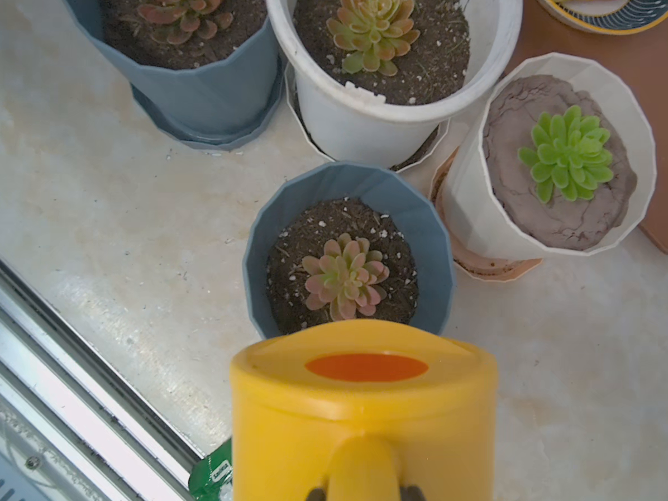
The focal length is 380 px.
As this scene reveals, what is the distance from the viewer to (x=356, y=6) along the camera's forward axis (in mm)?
267

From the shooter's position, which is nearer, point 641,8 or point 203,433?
point 203,433

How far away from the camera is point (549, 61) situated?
0.270m

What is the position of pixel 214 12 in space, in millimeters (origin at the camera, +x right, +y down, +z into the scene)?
(-83, -155, 287)

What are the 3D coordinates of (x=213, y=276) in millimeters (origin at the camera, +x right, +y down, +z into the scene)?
(-111, 24, 360)

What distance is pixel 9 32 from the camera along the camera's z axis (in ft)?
1.242

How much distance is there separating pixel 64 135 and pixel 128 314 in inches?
6.36

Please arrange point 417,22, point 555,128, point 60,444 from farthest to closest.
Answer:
point 60,444 → point 417,22 → point 555,128

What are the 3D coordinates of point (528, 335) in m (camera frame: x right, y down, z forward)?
(0.201, 0.083, 0.366)

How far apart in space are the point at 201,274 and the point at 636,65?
504mm

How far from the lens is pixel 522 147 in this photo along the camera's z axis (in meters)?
0.268

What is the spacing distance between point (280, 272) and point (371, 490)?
0.716 ft

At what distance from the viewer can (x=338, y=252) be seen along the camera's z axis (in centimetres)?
27.7

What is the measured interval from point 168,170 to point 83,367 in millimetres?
180

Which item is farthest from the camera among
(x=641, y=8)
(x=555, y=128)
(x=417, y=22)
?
(x=641, y=8)

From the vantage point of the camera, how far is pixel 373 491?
7.1 cm

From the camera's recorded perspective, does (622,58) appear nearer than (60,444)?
No

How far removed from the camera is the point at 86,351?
1.137ft

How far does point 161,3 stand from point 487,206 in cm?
26.3

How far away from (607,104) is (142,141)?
392mm

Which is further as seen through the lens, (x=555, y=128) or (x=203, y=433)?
(x=203, y=433)

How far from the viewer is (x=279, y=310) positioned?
28.0 centimetres

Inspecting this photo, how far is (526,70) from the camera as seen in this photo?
0.879 feet
